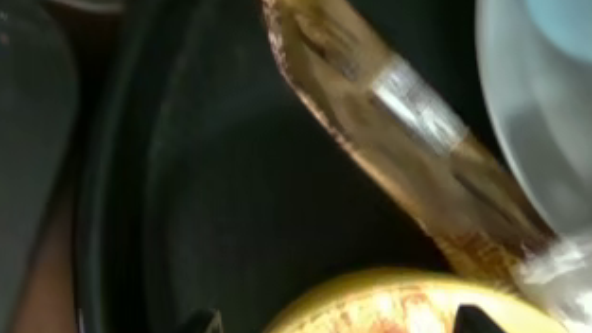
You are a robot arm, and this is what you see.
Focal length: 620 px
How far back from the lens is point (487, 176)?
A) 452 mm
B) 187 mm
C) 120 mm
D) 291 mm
B
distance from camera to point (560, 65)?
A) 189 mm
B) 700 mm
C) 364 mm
A
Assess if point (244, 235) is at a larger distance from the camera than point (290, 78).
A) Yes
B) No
A
